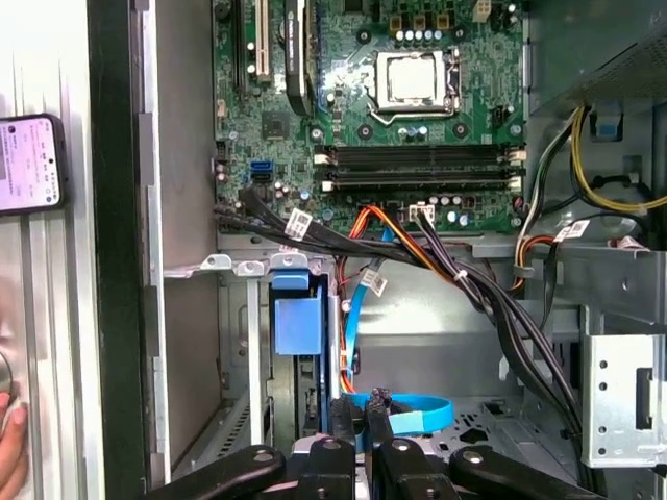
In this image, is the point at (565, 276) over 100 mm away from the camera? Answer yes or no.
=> Yes.
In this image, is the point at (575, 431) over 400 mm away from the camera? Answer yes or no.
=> No.
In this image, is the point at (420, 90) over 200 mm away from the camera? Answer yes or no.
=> Yes.
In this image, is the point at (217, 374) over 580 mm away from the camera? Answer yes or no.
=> No.
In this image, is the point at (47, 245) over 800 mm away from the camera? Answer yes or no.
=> No.
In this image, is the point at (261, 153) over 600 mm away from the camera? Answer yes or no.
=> No.
